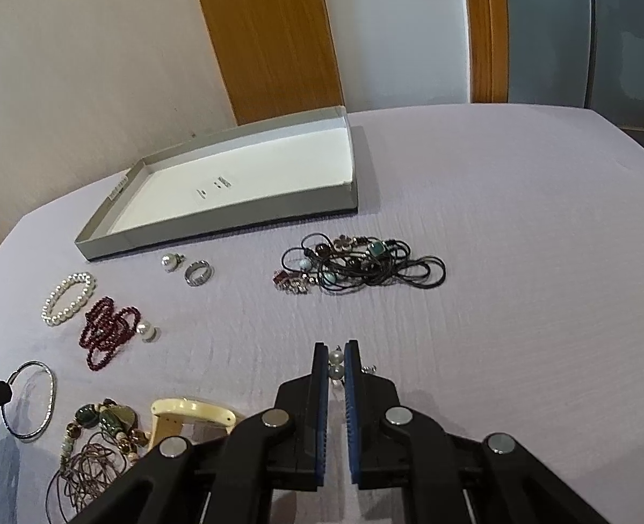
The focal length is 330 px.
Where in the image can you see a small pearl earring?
(334,358)

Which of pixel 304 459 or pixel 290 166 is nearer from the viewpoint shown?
pixel 304 459

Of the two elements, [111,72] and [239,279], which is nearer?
[239,279]

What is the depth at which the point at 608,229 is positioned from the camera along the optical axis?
0.633ft

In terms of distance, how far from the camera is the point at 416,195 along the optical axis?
0.265 m

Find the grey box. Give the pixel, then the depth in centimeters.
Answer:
(228, 223), 26.7 centimeters

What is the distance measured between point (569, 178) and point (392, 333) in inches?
9.61

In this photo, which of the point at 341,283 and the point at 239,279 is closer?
the point at 341,283

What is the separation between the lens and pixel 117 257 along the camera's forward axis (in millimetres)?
295

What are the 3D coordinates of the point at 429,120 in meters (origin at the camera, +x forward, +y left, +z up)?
(0.375, -0.134, 0.179)

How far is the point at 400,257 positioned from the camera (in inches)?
8.38

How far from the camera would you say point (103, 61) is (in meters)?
0.378

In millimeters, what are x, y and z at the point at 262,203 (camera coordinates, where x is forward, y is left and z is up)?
(255, 47, 46)

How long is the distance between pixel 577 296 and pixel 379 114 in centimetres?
34.2

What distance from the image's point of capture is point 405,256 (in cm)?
21.3

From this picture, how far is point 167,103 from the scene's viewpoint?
1.474ft

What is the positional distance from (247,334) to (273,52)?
38.5 cm

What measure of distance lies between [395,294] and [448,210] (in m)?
0.094

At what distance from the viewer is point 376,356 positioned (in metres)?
0.170
